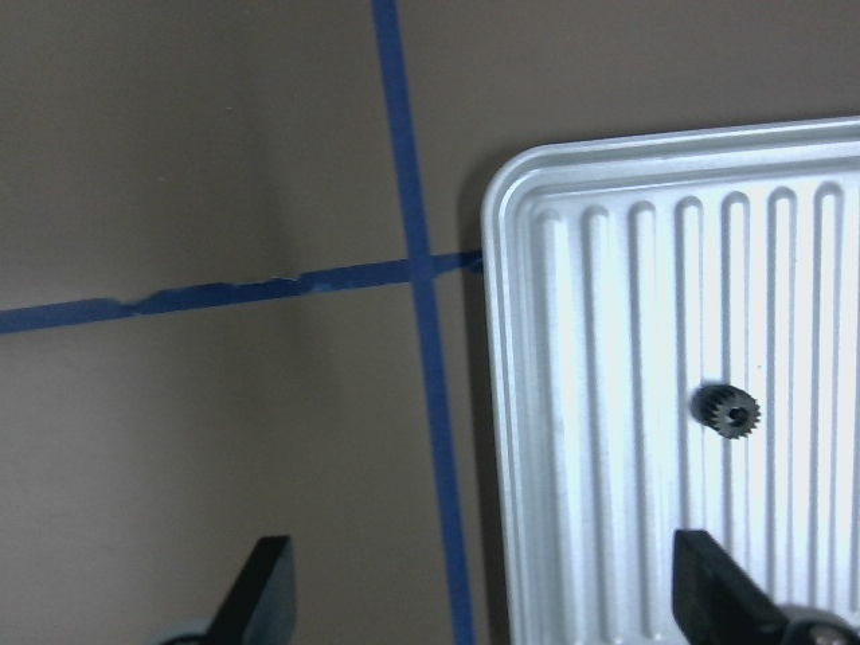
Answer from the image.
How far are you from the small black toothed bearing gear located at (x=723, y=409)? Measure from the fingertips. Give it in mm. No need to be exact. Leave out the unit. 159
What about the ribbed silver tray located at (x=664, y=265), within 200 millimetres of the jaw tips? yes
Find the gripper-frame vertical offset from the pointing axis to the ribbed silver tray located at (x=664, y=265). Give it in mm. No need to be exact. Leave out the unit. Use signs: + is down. -70
